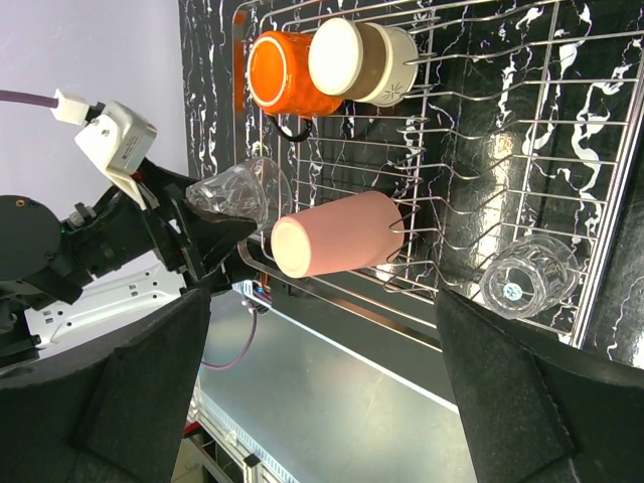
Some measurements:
How far forward of the tool tip is the orange cup @ x=287, y=75, along the tool axis?
(A) 62.6 cm
(B) 31.0 cm

B

How far must I translate sideways so my jaws align with the cream cup @ x=362, y=60?
(A) left: 3.5 cm
(B) right: 3.5 cm

B

Should you shift left or right to be lined up with the orange cup @ x=287, y=75?
(A) left
(B) right

A

How far forward along the gripper's pointing direction does the cream cup @ x=362, y=60 sit relative to the gripper's fingertips?
(A) 26.3 cm
(B) 53.4 cm

A

